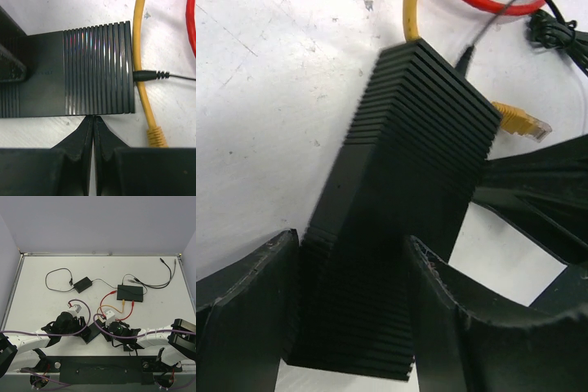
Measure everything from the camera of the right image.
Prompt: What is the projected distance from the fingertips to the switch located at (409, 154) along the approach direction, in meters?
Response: 0.029 m.

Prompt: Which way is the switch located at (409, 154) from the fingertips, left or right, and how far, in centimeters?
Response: Right by 2.6 cm.

